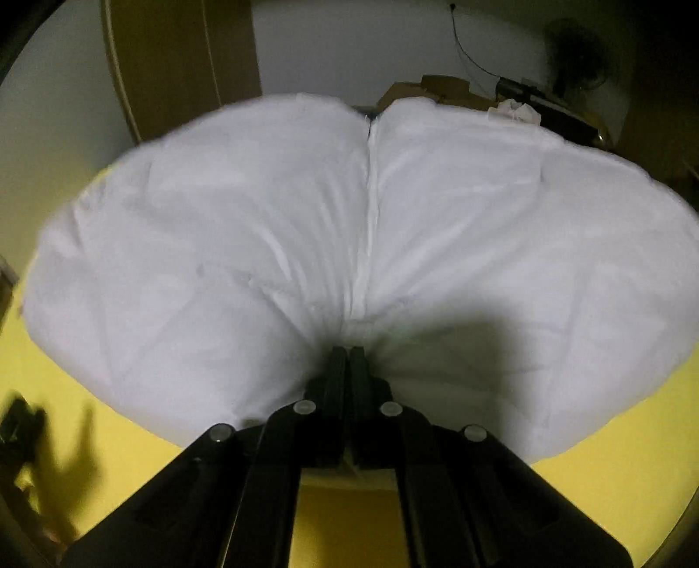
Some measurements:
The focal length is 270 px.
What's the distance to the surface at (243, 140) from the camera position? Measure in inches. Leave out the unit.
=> 7.2
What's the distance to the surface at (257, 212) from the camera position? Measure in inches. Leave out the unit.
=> 5.9
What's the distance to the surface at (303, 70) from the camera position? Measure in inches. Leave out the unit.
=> 52.8
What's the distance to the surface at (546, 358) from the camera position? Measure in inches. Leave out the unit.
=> 4.1
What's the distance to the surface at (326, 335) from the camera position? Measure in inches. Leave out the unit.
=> 5.0
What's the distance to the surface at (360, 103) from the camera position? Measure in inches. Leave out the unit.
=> 60.6
